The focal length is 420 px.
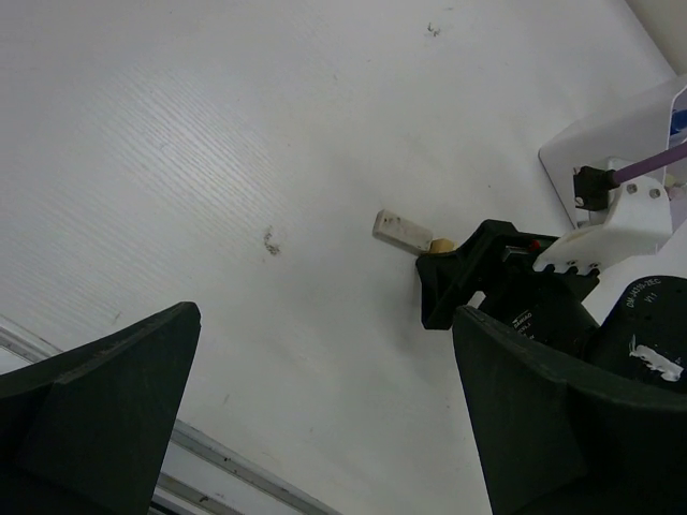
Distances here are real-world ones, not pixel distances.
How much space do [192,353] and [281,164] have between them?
216 millimetres

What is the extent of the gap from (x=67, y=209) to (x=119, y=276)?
0.176 ft

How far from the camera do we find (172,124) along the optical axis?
301 mm

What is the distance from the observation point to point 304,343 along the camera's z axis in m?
0.328

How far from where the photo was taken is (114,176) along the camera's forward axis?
0.283 meters

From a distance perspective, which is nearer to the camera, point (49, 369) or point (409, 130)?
point (49, 369)

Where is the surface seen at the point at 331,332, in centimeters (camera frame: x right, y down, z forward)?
(-0.6, 5.4, 33.8)

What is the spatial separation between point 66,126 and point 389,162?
246mm

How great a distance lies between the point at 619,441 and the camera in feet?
0.200

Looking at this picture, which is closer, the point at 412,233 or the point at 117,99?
the point at 117,99

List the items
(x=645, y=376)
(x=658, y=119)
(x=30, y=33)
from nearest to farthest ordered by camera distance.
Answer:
1. (x=645, y=376)
2. (x=30, y=33)
3. (x=658, y=119)

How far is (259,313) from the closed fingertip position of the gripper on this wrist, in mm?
176

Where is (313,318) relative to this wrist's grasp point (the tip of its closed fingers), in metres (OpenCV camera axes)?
(-0.014, 0.026, 0.184)

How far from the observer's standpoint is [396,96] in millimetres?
382

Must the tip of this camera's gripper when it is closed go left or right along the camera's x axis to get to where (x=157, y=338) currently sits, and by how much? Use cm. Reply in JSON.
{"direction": "left", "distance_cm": 4.5}

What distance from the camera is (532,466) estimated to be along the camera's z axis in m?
0.088

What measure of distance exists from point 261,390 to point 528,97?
0.408 meters

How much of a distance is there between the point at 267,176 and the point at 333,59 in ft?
0.404

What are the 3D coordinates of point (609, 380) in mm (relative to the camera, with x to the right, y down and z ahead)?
(53, 23, 81)

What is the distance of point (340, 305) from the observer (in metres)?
0.343

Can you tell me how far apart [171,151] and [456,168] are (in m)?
0.257

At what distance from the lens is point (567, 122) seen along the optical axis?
1.563 ft

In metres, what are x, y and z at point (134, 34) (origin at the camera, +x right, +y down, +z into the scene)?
(-0.145, -0.163, 0.295)

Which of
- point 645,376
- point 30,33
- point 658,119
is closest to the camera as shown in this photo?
point 645,376

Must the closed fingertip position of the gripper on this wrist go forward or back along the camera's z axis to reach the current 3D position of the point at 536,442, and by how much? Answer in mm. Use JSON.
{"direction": "back", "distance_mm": 63}

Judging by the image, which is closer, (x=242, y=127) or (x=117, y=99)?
(x=117, y=99)

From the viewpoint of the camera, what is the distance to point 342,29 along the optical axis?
1.198ft
